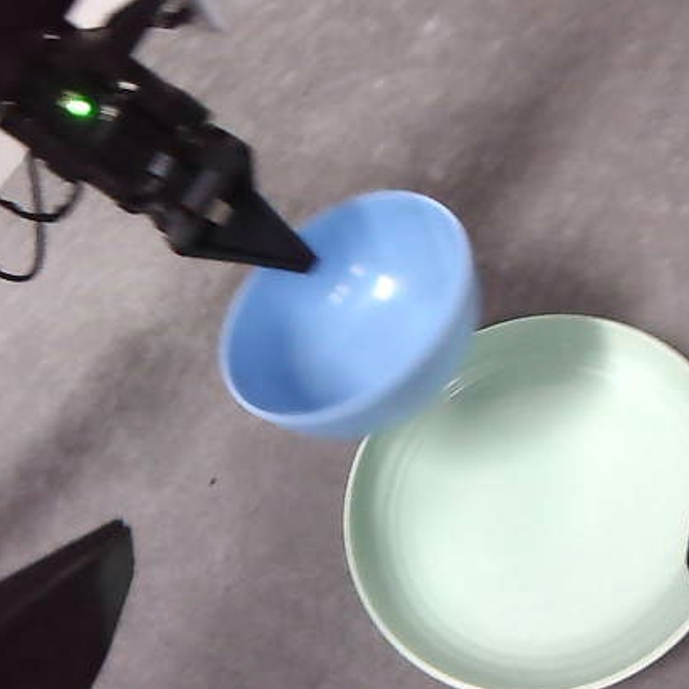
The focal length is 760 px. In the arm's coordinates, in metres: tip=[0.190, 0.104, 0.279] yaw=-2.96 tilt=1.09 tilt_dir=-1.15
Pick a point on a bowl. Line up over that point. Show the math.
Bowl: at (345, 311)
Spot straight below the gripper: below the image
Offset right in the image: about -0.116 m
Offset up in the image: about 0.230 m
Image right, in the arm's axes = (cos(yaw), sin(yaw)) = (cos(-2.96), sin(-2.96)) = (-0.984, -0.181)
Image up, in the arm's axes = (-sin(yaw), cos(yaw)) = (0.181, -0.984)
Move = offset right * image right + offset up * image up = -0.116 * (-0.984, -0.181) + 0.230 * (0.181, -0.984) = (0.156, -0.205) m
New position = tip + move = (0.190, 0.104) + (0.156, -0.205) = (0.346, -0.101) m
Length of the move = sqrt(0.156^2 + (-0.205)^2) = 0.258 m
Already lined up (within 0.02 m)? 0.258 >= 0.02, so no
